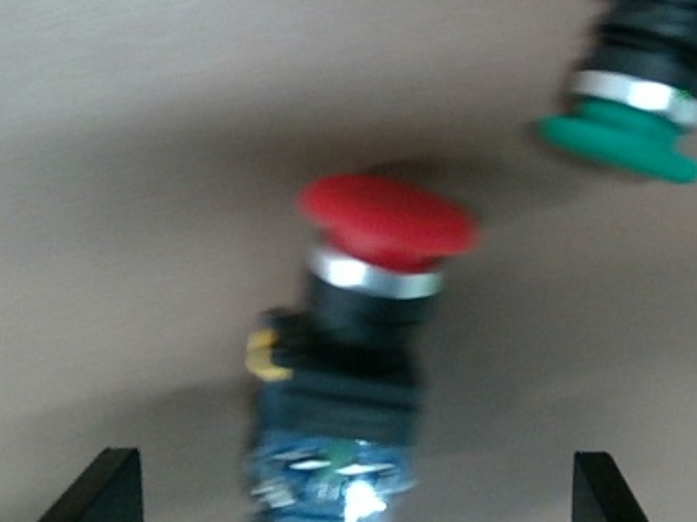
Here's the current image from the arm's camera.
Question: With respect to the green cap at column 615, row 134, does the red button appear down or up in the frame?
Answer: down

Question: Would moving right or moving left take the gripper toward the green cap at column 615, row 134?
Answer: right

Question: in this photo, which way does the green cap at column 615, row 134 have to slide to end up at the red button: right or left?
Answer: left

